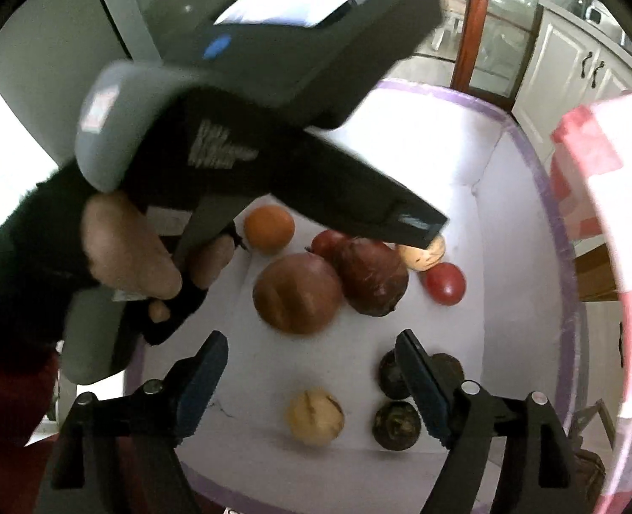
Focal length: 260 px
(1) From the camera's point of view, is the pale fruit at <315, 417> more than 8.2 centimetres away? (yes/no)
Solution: yes
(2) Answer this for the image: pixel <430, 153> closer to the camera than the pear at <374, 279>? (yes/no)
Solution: no
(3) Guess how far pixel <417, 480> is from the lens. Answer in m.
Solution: 0.122
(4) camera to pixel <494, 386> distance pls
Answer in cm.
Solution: 15.9
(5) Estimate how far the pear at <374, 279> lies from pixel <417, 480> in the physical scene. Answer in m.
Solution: 0.157
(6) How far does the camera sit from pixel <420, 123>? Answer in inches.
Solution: 8.9
